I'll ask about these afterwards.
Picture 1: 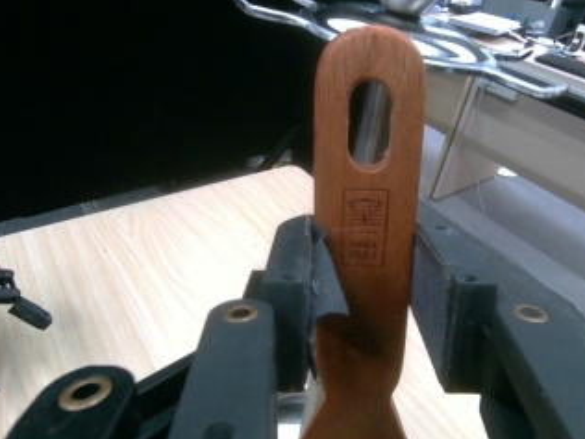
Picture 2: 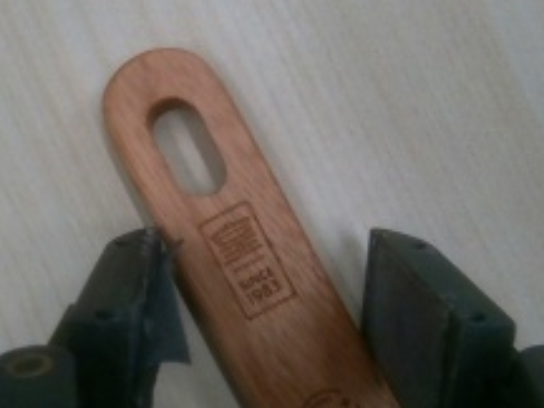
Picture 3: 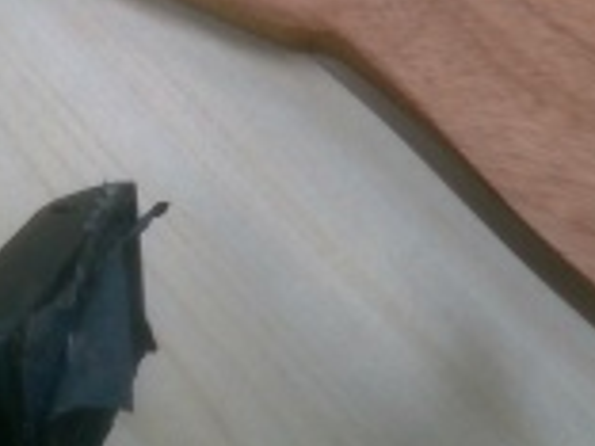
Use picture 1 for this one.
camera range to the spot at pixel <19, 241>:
23 inches
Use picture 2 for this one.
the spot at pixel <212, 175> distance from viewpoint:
4 inches
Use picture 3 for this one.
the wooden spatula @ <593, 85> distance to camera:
6 inches
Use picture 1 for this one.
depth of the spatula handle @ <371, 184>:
4 inches
